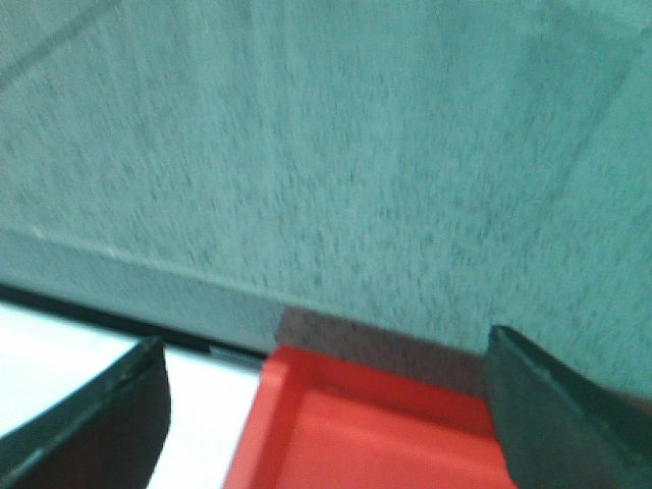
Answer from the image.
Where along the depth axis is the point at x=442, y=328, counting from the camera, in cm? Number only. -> 24.1
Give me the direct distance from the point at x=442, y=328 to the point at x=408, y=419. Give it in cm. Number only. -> 9.1
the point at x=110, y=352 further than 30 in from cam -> no
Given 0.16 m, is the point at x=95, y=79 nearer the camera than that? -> no
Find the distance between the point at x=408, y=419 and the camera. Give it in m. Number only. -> 0.303
